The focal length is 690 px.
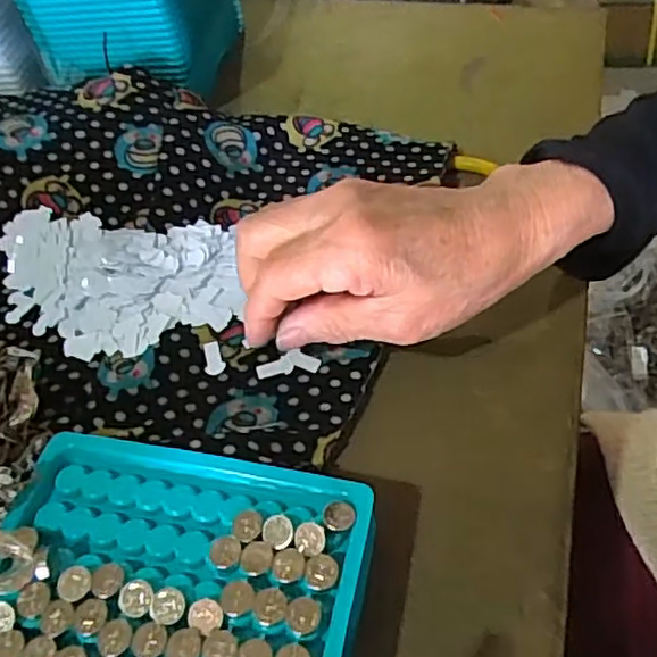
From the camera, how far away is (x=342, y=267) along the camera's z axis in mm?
263

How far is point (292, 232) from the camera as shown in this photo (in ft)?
0.94

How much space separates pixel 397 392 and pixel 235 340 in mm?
83

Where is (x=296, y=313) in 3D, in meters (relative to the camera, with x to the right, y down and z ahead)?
(-0.014, -0.007, 0.298)

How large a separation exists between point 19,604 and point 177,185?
0.22 metres

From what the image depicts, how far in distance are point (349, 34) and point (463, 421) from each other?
338 mm

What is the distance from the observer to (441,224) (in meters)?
0.27

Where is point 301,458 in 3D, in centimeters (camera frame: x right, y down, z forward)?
(-1.1, 5.4, 29.3)

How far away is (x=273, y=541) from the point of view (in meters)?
0.24

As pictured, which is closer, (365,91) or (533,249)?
(533,249)

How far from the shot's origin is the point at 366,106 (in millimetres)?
467

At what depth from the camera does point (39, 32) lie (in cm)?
41.9

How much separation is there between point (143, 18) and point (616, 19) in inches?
60.04

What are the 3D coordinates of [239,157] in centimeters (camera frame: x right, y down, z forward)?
(-5.3, -10.1, 40.3)

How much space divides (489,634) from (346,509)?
0.222 feet

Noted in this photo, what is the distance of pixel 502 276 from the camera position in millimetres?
278

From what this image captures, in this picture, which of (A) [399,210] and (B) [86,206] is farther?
(B) [86,206]

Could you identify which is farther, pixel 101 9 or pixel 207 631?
pixel 101 9

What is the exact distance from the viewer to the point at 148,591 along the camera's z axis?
23.9 cm

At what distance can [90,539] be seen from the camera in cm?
25.9

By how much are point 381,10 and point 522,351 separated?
0.33 meters

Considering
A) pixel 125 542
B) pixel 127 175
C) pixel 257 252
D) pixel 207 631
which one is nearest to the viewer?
pixel 207 631

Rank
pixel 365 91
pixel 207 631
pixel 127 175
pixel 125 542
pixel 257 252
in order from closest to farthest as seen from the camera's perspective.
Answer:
1. pixel 207 631
2. pixel 125 542
3. pixel 257 252
4. pixel 127 175
5. pixel 365 91
